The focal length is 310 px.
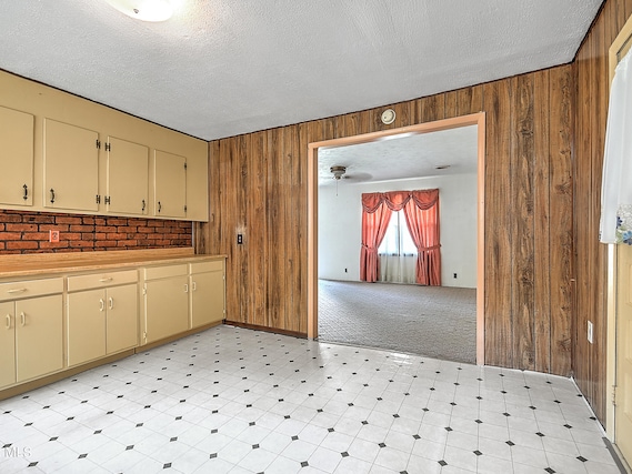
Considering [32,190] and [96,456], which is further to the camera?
[32,190]

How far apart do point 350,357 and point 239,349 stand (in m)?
1.18

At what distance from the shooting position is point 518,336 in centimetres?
256

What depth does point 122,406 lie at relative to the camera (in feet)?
7.18

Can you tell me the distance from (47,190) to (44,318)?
3.62 feet

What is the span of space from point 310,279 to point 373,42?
2.41m

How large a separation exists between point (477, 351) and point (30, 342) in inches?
143

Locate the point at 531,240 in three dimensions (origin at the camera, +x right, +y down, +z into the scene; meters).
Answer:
(1.81, 0.03, 2.51)

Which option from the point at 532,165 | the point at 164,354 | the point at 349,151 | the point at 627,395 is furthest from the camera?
the point at 349,151

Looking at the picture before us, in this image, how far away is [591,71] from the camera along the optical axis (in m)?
1.94

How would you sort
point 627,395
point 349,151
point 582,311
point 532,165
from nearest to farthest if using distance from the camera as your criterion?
point 627,395 < point 582,311 < point 532,165 < point 349,151

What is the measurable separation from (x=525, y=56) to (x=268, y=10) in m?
1.91

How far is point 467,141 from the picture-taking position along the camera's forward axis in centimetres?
443

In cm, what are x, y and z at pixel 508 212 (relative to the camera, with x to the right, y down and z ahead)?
(166, -21, 260)

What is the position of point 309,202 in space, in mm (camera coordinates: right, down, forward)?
(-69, -401, 3604)

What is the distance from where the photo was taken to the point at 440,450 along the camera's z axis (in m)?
1.65

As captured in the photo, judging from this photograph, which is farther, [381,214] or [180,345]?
[381,214]

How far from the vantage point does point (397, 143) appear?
4.55 meters

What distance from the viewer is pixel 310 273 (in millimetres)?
3607

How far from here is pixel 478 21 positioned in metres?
1.90

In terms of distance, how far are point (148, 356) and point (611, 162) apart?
385 centimetres

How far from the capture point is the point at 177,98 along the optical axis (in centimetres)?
301

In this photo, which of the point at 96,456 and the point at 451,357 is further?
the point at 451,357
